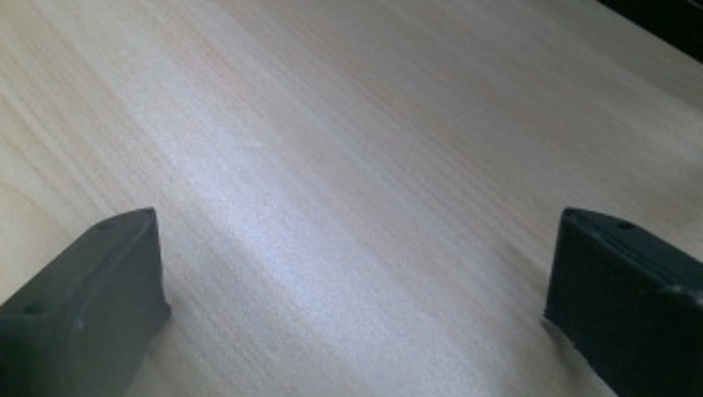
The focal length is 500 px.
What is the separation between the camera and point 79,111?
0.124 metres

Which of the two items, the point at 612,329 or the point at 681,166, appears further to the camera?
the point at 681,166

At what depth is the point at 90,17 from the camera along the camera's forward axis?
0.463 ft

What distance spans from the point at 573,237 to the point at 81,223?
0.100m

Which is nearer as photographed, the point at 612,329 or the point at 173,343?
the point at 612,329

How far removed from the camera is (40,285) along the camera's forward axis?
6.2 cm

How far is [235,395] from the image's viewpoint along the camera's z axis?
0.093 m

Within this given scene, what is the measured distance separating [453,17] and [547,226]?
68 millimetres

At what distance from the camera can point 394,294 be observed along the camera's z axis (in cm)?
10.5

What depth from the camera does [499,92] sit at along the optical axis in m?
0.134

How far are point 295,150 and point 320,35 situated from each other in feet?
0.130

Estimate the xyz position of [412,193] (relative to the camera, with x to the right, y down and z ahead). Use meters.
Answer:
(0.014, -0.001, 0.117)

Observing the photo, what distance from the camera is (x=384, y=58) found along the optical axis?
0.452ft

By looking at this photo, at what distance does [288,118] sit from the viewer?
126 millimetres

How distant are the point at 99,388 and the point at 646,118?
5.33 inches

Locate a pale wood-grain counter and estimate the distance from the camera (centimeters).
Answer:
(308, 141), 12.3 centimeters

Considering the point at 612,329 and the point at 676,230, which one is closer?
the point at 612,329

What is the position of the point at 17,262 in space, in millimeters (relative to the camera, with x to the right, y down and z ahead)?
(-73, 14, 103)
